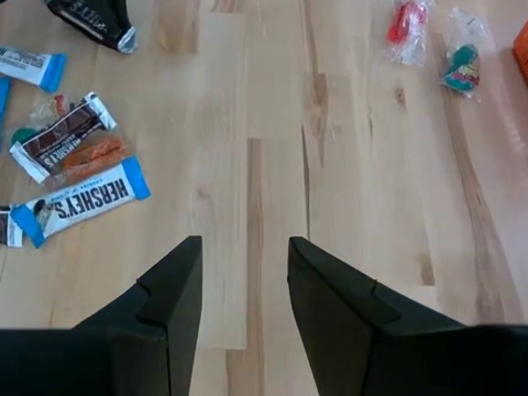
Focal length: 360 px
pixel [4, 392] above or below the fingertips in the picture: below
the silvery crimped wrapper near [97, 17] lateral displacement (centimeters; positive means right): -11.3
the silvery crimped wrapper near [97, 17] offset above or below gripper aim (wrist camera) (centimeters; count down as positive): -9.1
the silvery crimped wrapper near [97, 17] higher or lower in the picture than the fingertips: higher
